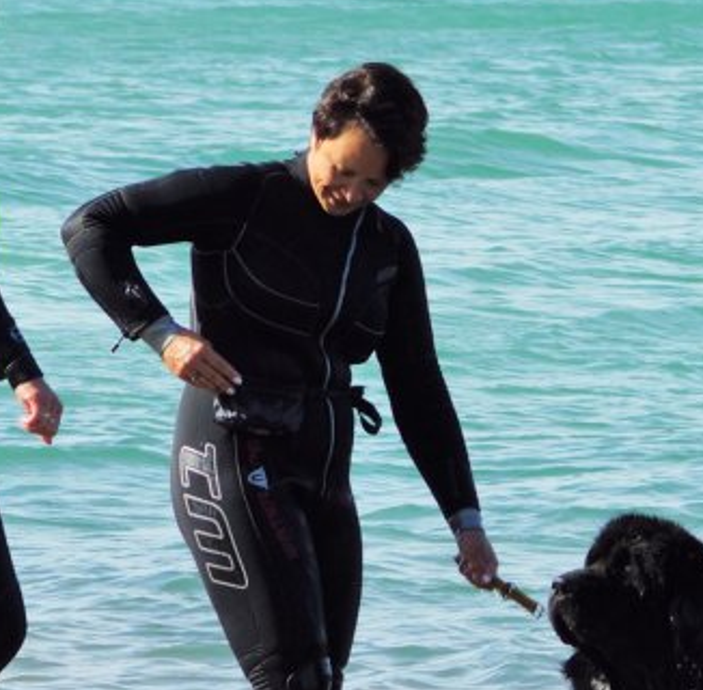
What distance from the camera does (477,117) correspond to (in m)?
44.3

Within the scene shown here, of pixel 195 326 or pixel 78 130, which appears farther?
pixel 78 130

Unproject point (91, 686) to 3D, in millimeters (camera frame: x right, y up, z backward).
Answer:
(-764, -1004, -15195)

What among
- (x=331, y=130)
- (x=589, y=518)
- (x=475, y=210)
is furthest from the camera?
(x=475, y=210)

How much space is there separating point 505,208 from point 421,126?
25700 millimetres

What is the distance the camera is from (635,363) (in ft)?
85.3

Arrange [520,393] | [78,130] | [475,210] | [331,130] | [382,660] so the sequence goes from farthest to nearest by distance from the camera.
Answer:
1. [78,130]
2. [475,210]
3. [520,393]
4. [382,660]
5. [331,130]

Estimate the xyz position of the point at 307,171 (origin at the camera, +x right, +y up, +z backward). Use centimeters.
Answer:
(-9, 36, -1071)

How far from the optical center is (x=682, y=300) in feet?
95.1

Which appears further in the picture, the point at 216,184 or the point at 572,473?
the point at 572,473

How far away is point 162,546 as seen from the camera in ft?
60.8

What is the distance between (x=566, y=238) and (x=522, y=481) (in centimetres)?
1268

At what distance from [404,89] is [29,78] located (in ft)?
135

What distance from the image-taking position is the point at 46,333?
2663 cm

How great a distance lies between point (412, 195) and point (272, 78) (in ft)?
49.9

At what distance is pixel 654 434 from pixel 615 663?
10.6 meters

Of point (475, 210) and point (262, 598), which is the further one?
point (475, 210)

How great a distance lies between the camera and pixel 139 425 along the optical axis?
22.5m

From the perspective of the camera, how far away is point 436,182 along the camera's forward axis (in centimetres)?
3865

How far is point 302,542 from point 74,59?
44829 mm

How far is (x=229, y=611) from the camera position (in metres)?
11.0

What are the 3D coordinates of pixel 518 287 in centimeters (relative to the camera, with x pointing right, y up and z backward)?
(96, 33, -2975)

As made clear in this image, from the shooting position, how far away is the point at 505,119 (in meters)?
44.1
